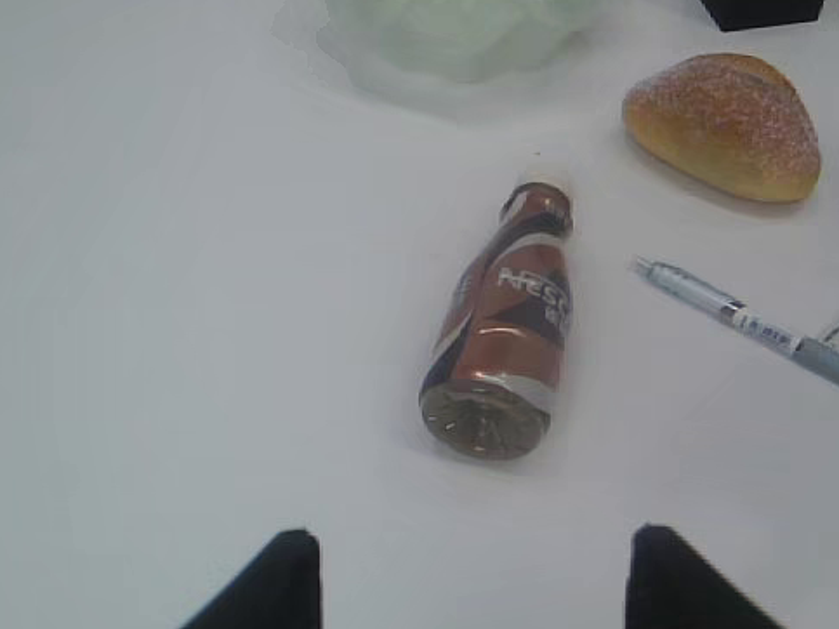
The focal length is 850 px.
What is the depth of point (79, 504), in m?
0.38
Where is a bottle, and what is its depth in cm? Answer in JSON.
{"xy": [488, 388], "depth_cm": 35.2}
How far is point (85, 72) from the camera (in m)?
0.57
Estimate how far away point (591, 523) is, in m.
0.38
